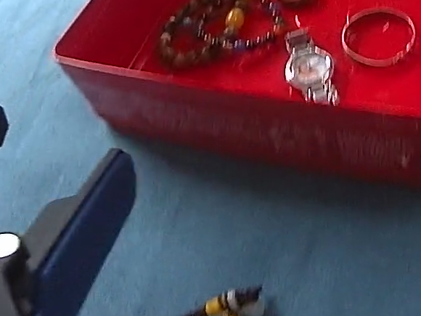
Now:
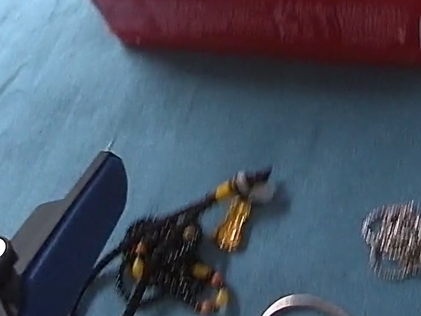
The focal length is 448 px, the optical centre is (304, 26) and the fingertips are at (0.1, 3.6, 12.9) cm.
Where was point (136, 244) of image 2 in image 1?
out of view
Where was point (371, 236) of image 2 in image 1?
out of view
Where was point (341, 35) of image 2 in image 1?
[340, 156]
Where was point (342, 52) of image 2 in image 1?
[341, 168]
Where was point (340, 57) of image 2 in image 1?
[338, 171]
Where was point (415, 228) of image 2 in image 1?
out of view
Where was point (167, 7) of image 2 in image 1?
[154, 105]
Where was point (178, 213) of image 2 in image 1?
out of view
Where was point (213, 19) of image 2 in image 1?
[203, 123]
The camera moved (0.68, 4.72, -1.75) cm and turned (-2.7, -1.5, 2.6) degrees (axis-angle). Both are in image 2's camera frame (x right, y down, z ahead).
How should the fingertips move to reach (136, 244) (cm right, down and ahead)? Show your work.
Same point in image 1: out of view, so can't triangulate
Estimated depth: about 19.5 cm
Right of the camera: about -8.5 cm
Down from the camera: about 11.0 cm
Offset = (right, down, depth) - fingertips = (-8.5, 11.0, 19.5) - (0.1, 3.6, 12.9) = (-8.6, 7.4, 6.6) cm
Between the fingers? no
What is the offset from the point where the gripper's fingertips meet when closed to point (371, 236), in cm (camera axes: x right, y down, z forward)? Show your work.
Same point in image 1: out of view, so can't triangulate
Estimated depth: about 18.4 cm
Right of the camera: about 3.0 cm
Down from the camera: about 9.5 cm
Offset = (right, down, depth) - fingertips = (3.0, 9.5, 18.4) - (0.1, 3.6, 12.9) = (2.9, 5.9, 5.5) cm
Between the fingers? no
